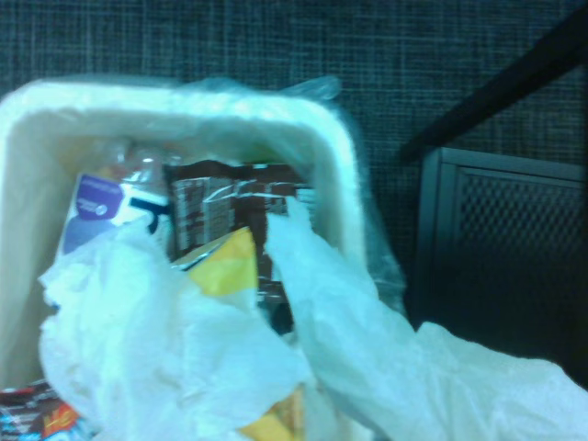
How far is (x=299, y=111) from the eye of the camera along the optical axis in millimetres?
385

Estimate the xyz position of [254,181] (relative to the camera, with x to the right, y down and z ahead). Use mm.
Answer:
(-37, -33, 434)

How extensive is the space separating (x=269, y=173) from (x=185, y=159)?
0.238 ft

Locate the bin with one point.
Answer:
(188, 96)

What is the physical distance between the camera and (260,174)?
1.429 ft

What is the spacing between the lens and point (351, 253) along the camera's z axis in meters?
0.379

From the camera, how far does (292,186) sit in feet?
1.418

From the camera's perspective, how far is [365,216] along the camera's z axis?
38.8cm

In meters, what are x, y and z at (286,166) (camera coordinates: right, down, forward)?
(-0.012, -0.045, 0.438)

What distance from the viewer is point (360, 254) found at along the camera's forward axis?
1.237 feet

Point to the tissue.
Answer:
(367, 353)

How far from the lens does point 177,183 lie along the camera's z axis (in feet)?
1.435

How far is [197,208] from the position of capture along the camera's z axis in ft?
1.419
